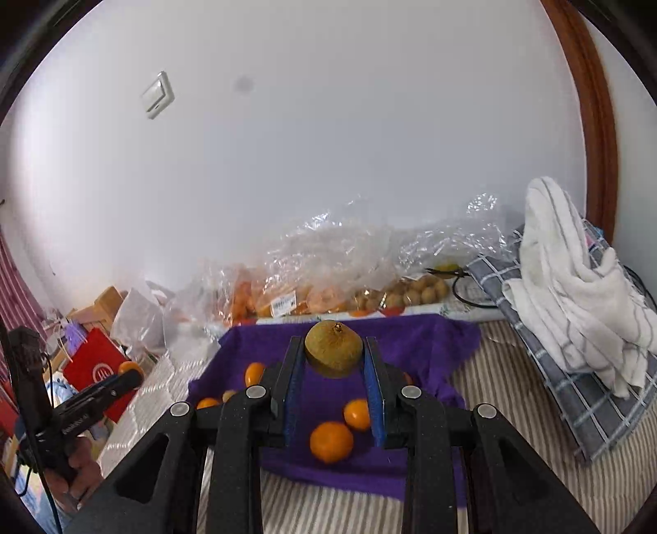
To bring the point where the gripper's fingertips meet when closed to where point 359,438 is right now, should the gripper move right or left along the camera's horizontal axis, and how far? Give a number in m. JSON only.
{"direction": "right", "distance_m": 0.025}

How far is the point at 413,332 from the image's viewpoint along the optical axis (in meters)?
0.296

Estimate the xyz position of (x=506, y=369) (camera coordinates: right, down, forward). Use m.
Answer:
(0.199, 0.103, 0.227)

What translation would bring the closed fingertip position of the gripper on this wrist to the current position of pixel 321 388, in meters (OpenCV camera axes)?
(-0.016, 0.099, 0.164)

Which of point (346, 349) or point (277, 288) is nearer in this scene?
point (346, 349)

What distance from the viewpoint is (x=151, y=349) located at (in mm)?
560

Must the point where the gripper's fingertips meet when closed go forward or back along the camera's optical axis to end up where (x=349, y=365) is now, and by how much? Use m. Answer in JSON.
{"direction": "back", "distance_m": 0.021}

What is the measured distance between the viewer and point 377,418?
0.073 m

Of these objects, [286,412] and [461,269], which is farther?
[461,269]

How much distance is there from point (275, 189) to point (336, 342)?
38.6 cm

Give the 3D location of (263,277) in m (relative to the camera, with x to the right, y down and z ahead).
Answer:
(-0.131, -0.004, 0.466)

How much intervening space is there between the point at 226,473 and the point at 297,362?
58 millimetres

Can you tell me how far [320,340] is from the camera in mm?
110

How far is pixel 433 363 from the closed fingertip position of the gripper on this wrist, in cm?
16.5

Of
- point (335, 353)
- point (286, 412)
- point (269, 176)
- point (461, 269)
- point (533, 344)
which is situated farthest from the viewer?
point (269, 176)

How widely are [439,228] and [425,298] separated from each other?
10.8cm

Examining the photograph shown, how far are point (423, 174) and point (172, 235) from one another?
0.584m

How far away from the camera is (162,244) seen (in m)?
0.572

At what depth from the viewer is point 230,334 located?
39.6 centimetres

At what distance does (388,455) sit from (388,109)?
1.453 ft

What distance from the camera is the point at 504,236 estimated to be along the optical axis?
24.9cm

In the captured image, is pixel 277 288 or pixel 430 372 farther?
pixel 277 288

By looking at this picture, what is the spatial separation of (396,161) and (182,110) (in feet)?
1.401

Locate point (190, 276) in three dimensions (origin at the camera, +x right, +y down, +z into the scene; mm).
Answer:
(-391, -7, 616)

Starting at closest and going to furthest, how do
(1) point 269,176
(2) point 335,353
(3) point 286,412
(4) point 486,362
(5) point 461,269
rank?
(3) point 286,412
(2) point 335,353
(4) point 486,362
(5) point 461,269
(1) point 269,176

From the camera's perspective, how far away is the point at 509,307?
23.6cm

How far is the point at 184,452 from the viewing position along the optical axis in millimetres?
49
